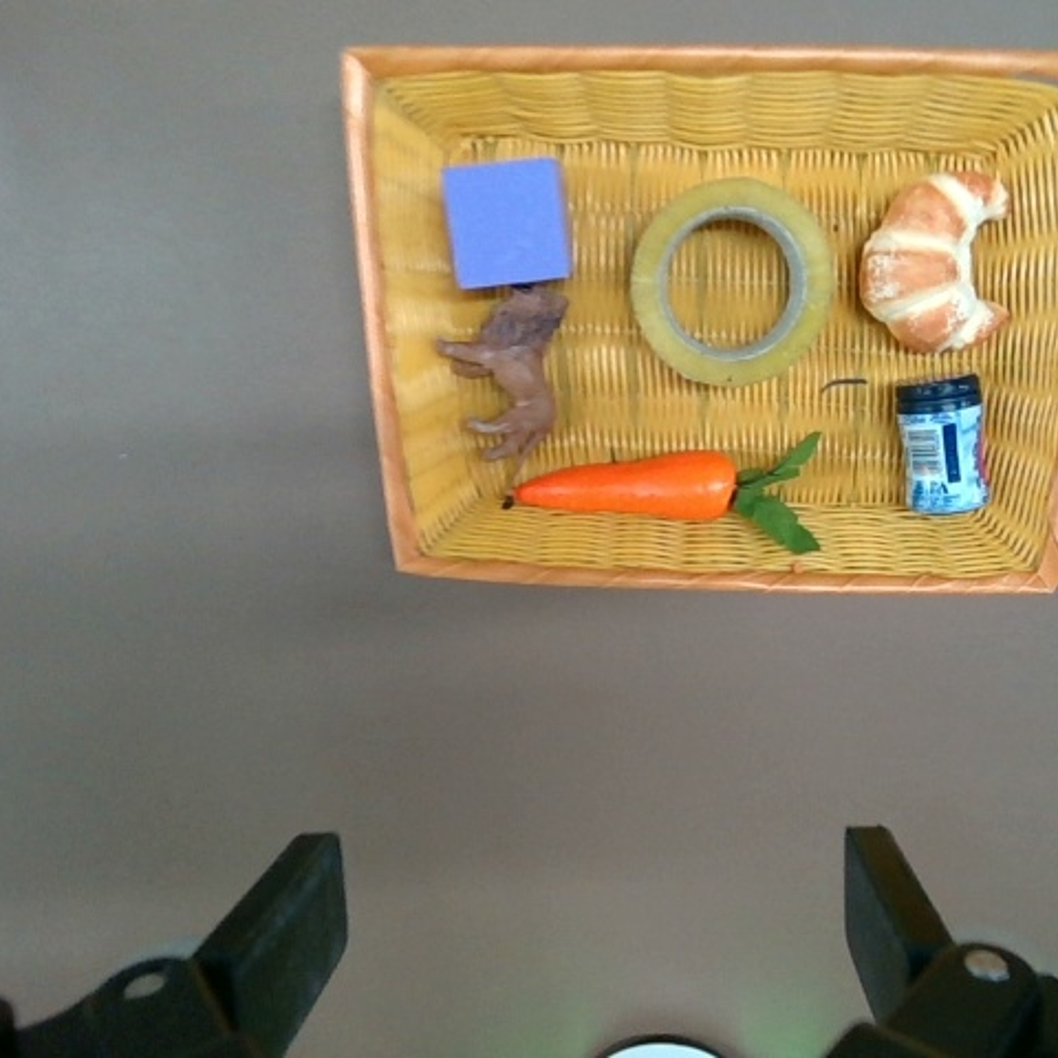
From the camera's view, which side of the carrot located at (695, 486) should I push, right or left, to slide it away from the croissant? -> Right.
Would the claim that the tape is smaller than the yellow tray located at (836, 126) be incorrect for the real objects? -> No.
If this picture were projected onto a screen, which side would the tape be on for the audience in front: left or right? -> Right.
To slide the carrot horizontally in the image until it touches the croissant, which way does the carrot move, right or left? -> Right.
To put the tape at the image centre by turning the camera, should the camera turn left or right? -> Right.
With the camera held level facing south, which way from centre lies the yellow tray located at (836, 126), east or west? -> West.
